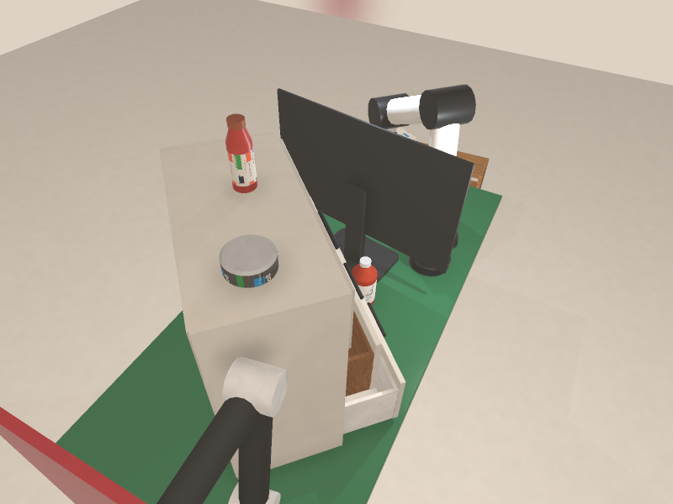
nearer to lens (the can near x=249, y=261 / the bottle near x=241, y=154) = The can
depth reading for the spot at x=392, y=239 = 1328 mm
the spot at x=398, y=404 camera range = 1051 mm
